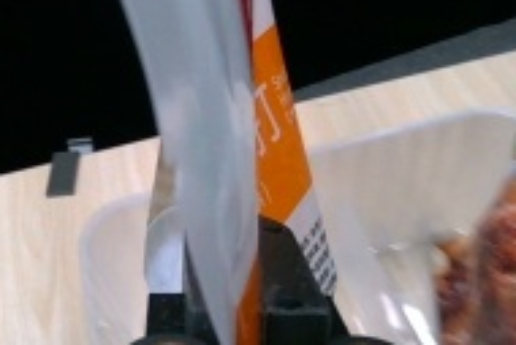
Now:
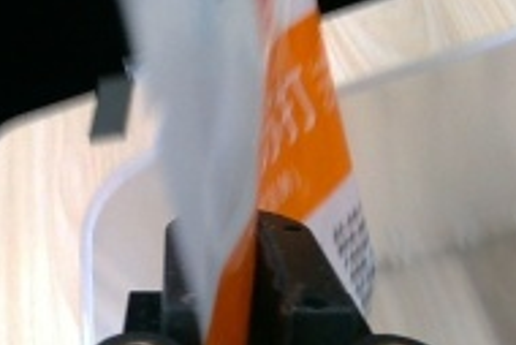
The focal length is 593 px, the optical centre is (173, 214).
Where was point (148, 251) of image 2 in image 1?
[114, 261]
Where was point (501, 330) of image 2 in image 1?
hidden
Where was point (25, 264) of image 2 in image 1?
out of view
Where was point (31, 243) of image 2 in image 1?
[0, 269]
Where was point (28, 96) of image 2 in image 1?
out of view
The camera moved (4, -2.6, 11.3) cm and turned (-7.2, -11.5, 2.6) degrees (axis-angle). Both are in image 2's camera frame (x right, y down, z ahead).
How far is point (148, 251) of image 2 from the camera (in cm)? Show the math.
In image 1: (114, 261)
Lens distortion: small
With the camera's turn undone = (114, 261) rotated by (7.2, 11.5, -2.6) degrees = (234, 186)
Shift in x = 234 - 148 = 86 px
Pixels from centre = 234 - 173 = 61 px
Depth = (focal length × move right - pixels from centre × move ahead) / shift = (593 × 4 - 61 × 11.3) / 86 = (2372 - 689.3) / 86 = 1682.7 / 86 = 19.6 cm
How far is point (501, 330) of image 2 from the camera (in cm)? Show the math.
In image 1: hidden, so can't triangulate
Estimated depth ≈ 20.9 cm
